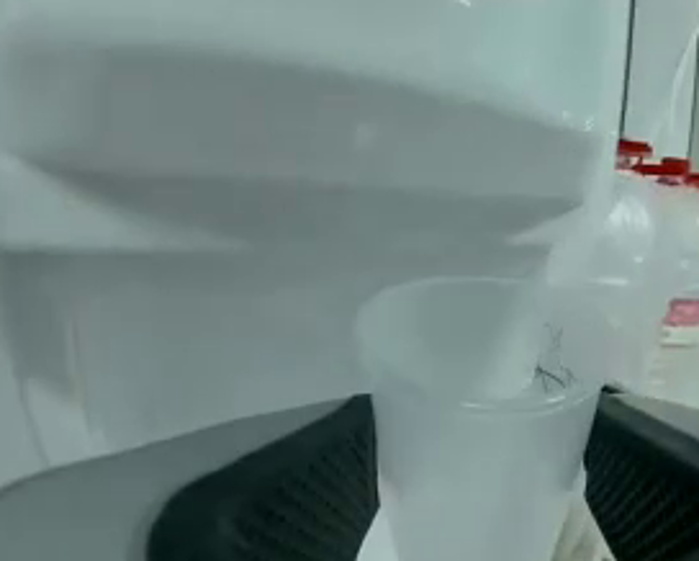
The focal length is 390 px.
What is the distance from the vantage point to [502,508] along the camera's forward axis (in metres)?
0.083

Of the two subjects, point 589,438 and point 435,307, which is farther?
point 435,307

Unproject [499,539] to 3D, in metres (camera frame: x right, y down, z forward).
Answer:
(0.033, 0.068, 0.088)

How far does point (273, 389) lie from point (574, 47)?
23.9 cm

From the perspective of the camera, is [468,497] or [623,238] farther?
[623,238]

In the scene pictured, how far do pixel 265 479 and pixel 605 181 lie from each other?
21.8cm

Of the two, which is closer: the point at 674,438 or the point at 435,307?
the point at 674,438

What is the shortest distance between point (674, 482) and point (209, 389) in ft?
0.596

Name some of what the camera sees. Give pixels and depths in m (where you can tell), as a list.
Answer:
- cup [474,431]: 0.073 m
- white water dispenser [301,19]

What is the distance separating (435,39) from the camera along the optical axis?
0.494 ft

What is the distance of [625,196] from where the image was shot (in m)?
0.422

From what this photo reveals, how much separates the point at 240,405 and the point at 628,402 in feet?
0.566

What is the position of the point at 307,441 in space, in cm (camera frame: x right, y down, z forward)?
(-0.9, 3.2, 8.0)

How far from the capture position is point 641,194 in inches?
16.52

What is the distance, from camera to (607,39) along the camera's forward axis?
0.153m

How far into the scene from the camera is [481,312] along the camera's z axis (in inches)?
4.07

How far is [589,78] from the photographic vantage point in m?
0.162

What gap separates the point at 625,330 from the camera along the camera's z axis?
0.441 m
